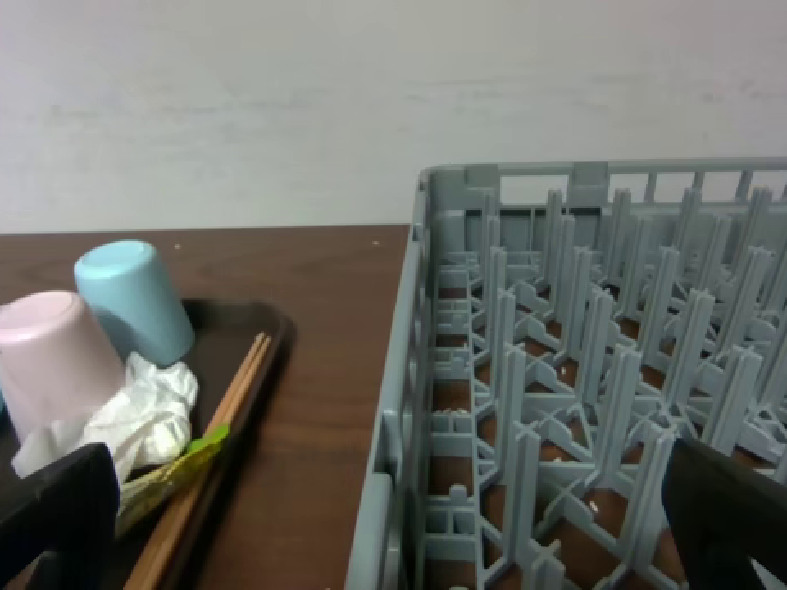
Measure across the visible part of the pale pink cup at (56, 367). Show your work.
Real size ≈ 8.1 cm
Edges: (27, 297), (76, 415)
Size in the image = √((76 - 27)² + (415 - 297)²) = 128 px
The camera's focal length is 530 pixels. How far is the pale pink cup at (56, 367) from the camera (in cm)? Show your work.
Distance = focal length · real size / size in the image = 530 · 8.1 / 128 = 33.5 cm
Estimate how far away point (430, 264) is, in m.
0.413
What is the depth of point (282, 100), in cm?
55.8
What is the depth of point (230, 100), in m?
0.562
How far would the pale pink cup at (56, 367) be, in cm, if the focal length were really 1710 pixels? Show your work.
Distance = focal length · real size / size in the image = 1710 · 8.1 / 128 = 108.2 cm
